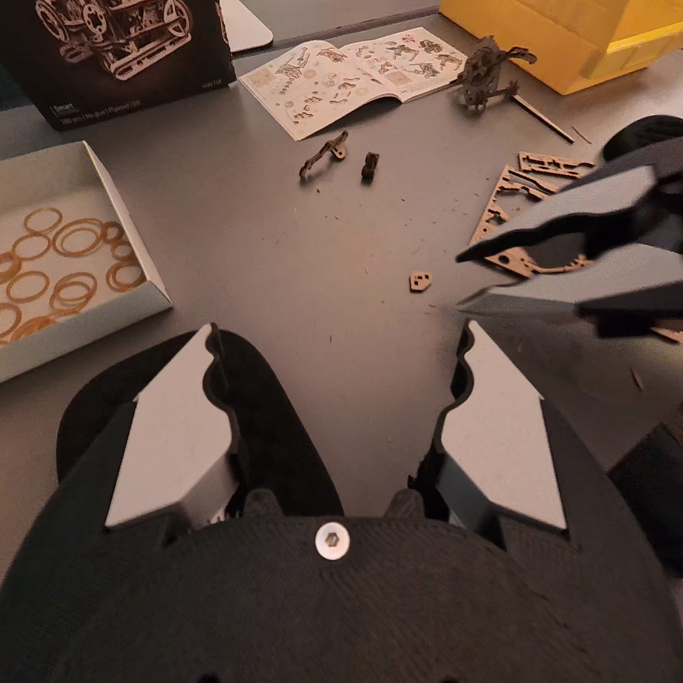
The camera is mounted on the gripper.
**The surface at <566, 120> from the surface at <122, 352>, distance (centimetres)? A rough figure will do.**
53 centimetres

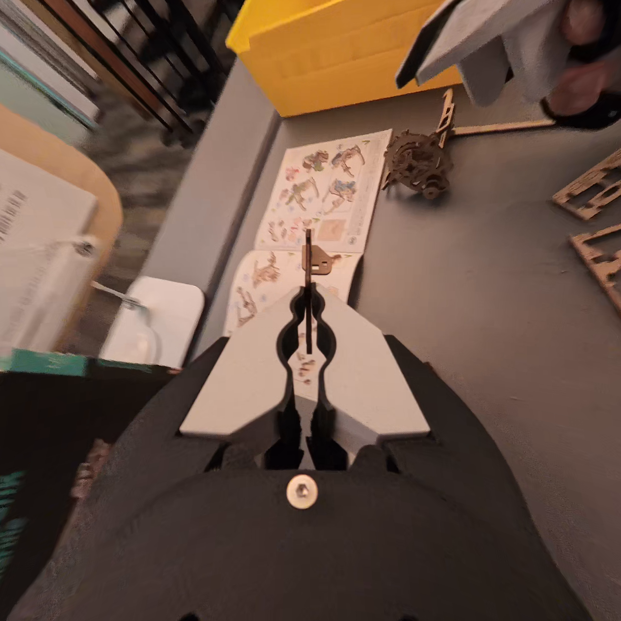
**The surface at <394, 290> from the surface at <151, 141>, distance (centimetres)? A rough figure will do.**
289 centimetres

